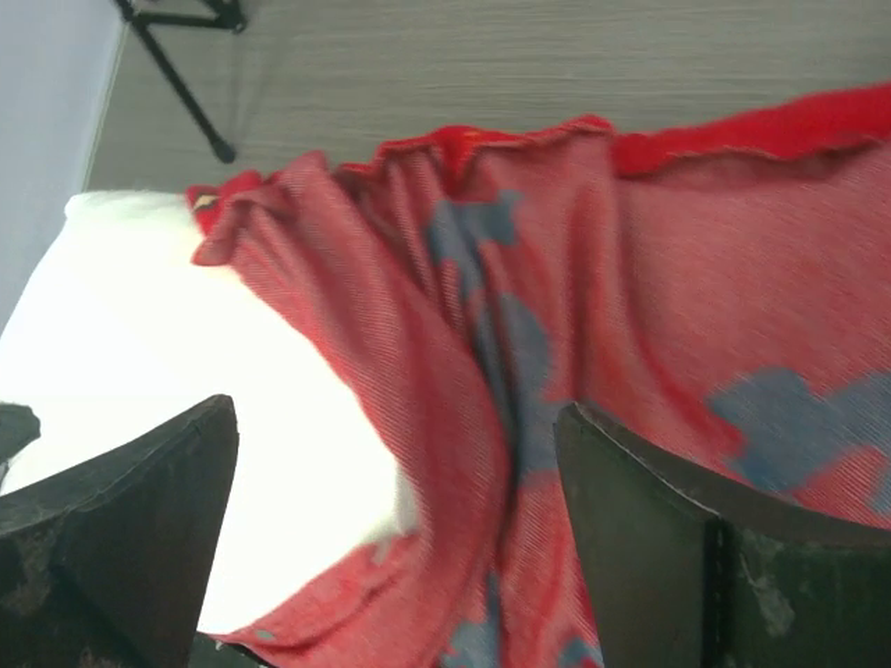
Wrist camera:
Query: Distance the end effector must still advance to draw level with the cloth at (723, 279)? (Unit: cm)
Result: Close to 9.0 centimetres.
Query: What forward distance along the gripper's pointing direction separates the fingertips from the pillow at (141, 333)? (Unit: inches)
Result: Approx. 6.1 inches.
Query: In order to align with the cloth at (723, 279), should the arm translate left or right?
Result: The cloth at (723, 279)? right.
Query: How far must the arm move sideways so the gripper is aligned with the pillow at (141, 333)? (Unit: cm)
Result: It's 15.6 centimetres to the left.
